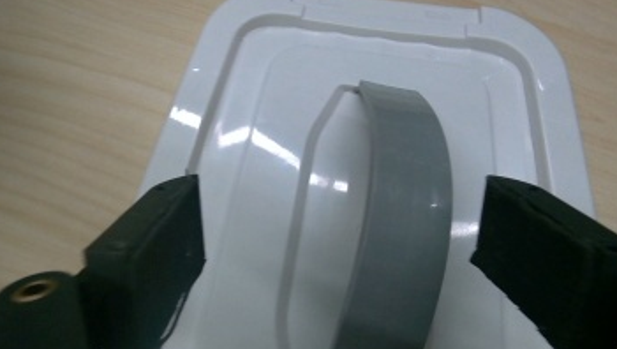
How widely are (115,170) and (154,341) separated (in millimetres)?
112

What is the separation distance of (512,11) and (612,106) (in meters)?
0.07

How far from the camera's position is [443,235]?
0.10 m

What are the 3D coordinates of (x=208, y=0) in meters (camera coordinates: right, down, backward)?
(-0.053, -0.093, -0.203)

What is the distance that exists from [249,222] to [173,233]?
2.97 inches

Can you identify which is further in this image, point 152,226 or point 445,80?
point 445,80

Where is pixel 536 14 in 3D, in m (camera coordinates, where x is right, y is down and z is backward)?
(0.120, -0.084, -0.200)

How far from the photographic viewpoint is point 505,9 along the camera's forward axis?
0.659ft

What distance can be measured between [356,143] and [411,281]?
3.06 inches

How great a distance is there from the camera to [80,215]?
15.4 cm

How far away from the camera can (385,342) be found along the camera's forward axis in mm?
100

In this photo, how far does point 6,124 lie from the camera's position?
17.1 cm

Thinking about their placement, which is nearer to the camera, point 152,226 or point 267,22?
point 152,226

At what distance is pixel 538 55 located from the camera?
0.573ft

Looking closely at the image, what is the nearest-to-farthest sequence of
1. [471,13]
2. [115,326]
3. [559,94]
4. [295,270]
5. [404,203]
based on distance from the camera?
1. [115,326]
2. [404,203]
3. [295,270]
4. [559,94]
5. [471,13]

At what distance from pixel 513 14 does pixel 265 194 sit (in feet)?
0.49

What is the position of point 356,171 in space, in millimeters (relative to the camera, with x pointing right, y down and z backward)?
(20, -1, -160)

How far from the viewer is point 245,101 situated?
0.17m

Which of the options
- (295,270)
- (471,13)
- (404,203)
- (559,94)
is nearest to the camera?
(404,203)

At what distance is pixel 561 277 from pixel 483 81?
0.13m

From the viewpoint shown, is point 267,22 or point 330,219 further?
point 267,22

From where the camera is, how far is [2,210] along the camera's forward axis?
15.4 cm

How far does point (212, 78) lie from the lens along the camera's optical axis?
0.568ft
